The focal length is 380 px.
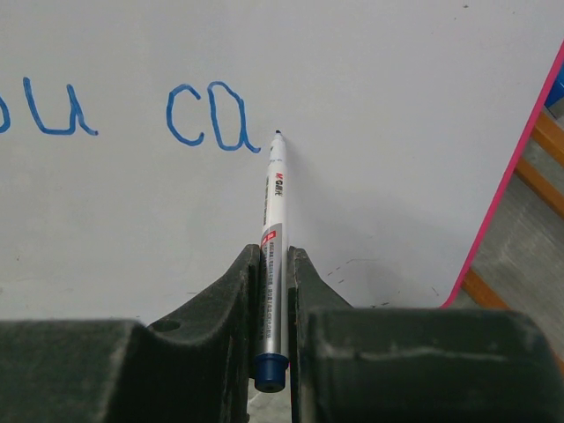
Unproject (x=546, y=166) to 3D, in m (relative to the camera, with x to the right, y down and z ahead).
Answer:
(0.326, -0.055, 0.458)

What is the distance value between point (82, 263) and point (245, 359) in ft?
0.572

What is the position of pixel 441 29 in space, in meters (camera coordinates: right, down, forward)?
(0.082, -0.093, 0.192)

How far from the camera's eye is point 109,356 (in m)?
0.036

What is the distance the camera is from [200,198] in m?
0.226

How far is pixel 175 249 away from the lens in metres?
0.243

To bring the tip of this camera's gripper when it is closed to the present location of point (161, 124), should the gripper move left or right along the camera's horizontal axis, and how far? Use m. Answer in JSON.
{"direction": "left", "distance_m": 0.060}

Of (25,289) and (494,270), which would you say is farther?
(494,270)

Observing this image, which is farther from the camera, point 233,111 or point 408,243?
point 408,243

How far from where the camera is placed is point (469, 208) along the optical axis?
274 millimetres

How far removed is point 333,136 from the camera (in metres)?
0.221

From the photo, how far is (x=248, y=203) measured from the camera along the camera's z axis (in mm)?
235

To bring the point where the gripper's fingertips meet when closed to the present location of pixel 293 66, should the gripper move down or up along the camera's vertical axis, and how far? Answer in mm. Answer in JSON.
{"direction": "up", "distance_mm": 91}

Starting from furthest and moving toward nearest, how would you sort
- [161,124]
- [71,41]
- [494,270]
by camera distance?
1. [494,270]
2. [161,124]
3. [71,41]

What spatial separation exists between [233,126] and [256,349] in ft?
0.427

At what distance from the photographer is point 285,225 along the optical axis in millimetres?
153

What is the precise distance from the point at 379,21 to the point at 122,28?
119 mm

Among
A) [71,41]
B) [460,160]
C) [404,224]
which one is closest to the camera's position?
[71,41]

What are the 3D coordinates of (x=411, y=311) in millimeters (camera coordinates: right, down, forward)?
(12, 9, 35)

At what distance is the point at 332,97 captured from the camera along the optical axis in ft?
0.676

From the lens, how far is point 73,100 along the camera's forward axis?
0.182 m

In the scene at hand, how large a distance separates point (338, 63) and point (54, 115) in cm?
14.1

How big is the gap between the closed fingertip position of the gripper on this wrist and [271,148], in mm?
71

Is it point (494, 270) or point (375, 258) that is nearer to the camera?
point (375, 258)

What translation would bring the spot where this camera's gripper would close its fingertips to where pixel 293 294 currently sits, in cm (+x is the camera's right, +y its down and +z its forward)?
(0.5, 0.4, -4.6)

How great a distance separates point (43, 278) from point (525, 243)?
46.2 centimetres

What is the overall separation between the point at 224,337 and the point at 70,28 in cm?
15.5
